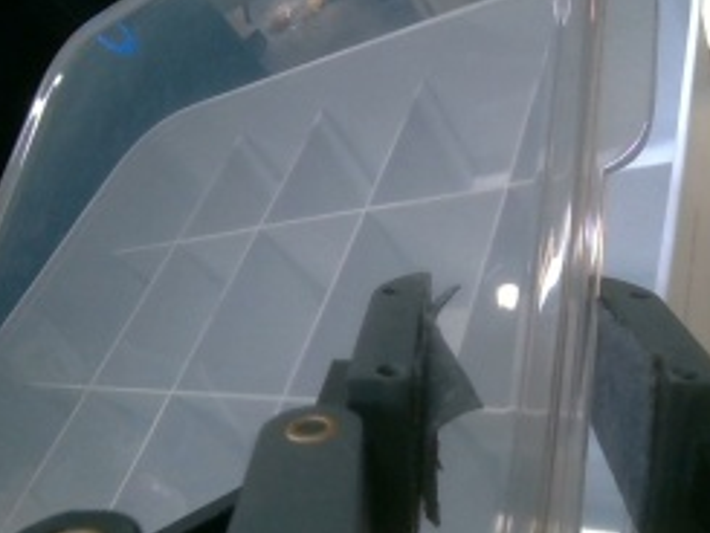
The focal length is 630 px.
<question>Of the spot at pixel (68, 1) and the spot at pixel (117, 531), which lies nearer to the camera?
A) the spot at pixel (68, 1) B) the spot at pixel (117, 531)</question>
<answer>B</answer>
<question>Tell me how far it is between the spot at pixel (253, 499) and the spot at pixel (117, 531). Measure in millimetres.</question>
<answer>13 mm</answer>
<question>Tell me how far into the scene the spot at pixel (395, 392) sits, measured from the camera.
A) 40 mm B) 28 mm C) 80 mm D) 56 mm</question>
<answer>C</answer>
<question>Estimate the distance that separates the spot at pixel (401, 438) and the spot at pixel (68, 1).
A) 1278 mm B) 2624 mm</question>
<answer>A</answer>
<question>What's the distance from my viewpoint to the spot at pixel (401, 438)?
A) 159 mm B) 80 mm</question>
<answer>B</answer>
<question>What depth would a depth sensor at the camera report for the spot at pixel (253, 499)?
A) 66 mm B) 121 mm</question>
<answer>A</answer>
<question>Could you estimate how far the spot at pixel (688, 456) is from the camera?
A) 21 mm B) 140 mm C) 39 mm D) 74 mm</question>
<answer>D</answer>
